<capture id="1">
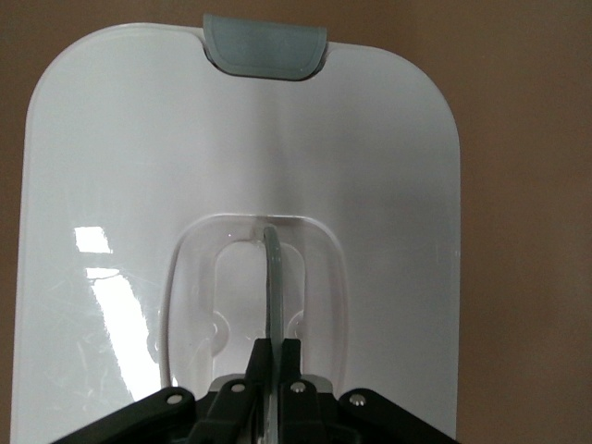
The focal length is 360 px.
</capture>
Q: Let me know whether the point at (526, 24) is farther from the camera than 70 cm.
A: no
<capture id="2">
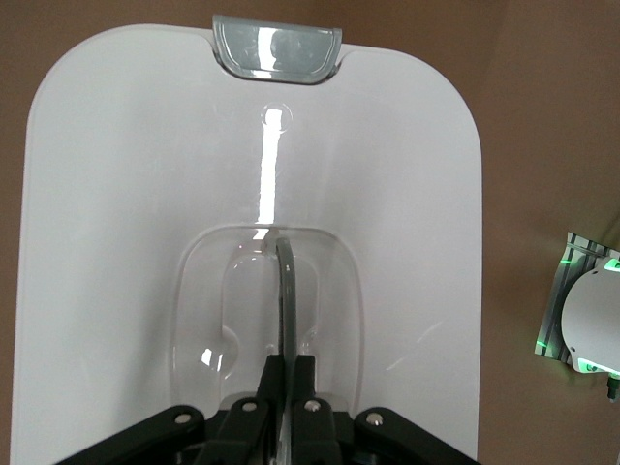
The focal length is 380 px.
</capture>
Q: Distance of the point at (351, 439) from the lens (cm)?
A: 10.9
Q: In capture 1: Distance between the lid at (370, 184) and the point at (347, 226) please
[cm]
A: 2.8
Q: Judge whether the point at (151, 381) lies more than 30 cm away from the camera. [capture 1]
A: no
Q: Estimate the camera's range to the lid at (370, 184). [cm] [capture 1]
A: 20.8
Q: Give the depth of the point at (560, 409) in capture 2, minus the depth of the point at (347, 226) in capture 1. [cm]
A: 41.8
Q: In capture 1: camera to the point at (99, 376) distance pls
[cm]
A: 18.2
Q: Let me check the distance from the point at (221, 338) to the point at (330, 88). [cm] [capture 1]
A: 15.3
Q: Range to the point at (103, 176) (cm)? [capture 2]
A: 17.5
